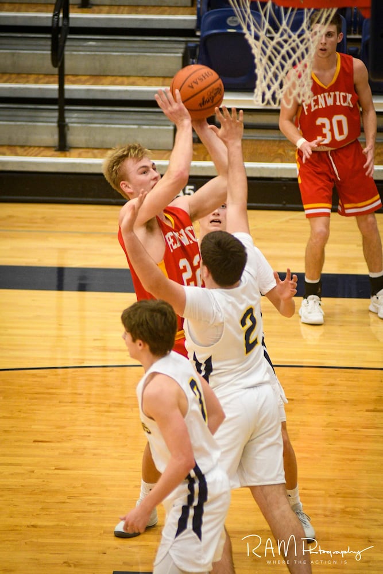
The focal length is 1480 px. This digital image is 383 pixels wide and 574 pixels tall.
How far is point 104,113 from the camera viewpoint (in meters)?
20.0

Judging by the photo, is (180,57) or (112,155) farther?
(180,57)

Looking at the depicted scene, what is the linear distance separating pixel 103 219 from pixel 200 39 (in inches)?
122

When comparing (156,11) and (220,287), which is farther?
(156,11)

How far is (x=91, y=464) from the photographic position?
7152 mm

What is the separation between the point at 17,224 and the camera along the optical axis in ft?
52.9

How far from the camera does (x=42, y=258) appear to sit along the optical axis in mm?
14016

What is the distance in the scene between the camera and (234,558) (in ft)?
19.2

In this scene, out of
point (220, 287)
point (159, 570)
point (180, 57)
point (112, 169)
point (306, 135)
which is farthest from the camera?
point (180, 57)

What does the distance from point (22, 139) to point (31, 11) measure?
3.26 m

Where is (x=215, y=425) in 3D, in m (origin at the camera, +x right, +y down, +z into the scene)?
(0.08, 0.44, 4.74)

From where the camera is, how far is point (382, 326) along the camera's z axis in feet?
36.7

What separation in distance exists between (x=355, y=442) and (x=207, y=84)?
6.99ft

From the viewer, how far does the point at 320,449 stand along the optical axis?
7496 millimetres

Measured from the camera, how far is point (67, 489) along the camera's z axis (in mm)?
6703

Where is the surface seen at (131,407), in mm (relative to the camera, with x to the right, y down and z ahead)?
(-338, 684, 8391)

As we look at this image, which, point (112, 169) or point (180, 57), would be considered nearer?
point (112, 169)

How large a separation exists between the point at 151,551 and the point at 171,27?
1604 centimetres

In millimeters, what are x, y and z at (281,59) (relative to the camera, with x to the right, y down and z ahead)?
(464, -1179, 7680)

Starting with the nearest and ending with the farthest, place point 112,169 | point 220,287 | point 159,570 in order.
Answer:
1. point 159,570
2. point 220,287
3. point 112,169

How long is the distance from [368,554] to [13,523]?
1.48 m

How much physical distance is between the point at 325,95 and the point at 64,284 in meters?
3.01

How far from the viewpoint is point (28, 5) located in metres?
22.2
